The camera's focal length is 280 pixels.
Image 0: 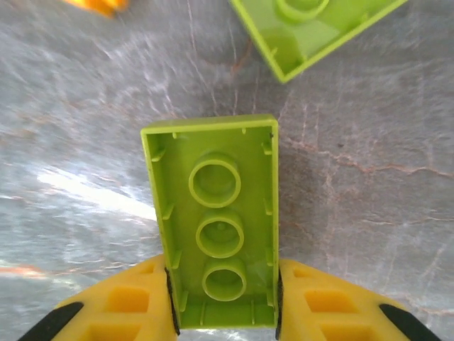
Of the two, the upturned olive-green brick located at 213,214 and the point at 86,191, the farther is the point at 86,191.
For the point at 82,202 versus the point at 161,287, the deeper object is the point at 82,202.
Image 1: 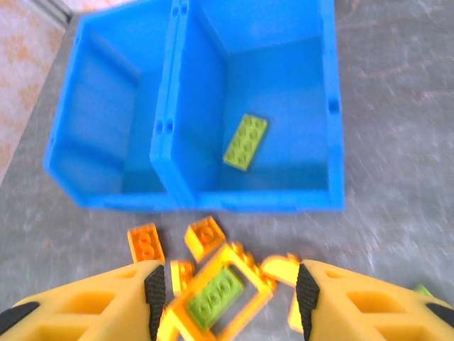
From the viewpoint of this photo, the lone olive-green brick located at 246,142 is 33.0 cm away.
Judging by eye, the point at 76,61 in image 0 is 8.4 cm from the camera.
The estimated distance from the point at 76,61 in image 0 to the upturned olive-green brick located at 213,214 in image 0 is 6.2 cm.
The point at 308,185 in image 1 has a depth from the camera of 30.3 cm.
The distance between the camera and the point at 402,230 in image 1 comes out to 26.3 cm.
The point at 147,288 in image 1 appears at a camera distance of 7.7 cm.
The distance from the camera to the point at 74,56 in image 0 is 8.3 cm.
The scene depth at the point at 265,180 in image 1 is 32.1 cm.
